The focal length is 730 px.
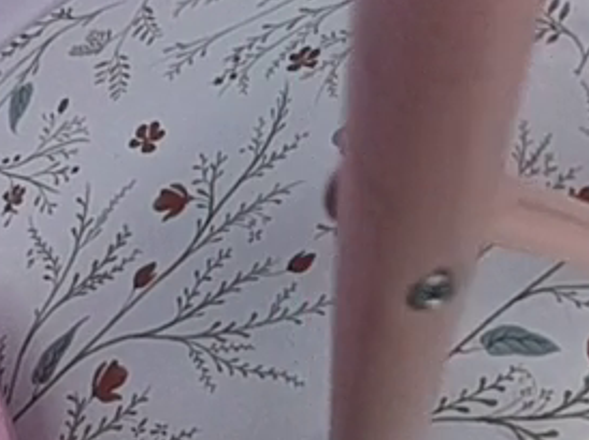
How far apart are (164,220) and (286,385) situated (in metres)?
0.09

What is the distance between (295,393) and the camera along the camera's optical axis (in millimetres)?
225

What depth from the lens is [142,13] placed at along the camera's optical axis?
0.36m

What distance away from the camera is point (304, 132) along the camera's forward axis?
281 millimetres

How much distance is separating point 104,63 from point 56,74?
0.098ft

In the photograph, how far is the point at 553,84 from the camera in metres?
0.25

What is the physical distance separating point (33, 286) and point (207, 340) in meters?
0.09

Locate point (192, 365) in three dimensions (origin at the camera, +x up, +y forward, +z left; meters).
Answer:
(-0.049, 0.243, 0.035)

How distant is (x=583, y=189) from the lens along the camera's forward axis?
0.23 meters

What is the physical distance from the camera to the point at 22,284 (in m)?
0.29

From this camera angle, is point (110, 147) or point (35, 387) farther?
point (110, 147)

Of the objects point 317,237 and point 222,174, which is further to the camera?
point 222,174

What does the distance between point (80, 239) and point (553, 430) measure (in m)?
0.20

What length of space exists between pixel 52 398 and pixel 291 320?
0.10 metres

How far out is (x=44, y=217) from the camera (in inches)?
12.07

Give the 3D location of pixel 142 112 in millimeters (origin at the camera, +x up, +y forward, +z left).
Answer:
(46, 320, 68)

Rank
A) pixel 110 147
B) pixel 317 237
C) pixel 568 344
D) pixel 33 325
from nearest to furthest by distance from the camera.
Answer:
pixel 568 344, pixel 317 237, pixel 33 325, pixel 110 147

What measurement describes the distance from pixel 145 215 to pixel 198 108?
54 millimetres

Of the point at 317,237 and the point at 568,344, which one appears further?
the point at 317,237

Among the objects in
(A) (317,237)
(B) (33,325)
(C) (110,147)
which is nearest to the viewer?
(A) (317,237)

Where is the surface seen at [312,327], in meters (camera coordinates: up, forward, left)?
(-0.035, 0.236, -0.006)

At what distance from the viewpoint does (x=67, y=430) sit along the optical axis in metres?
0.25

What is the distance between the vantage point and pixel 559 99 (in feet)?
0.82
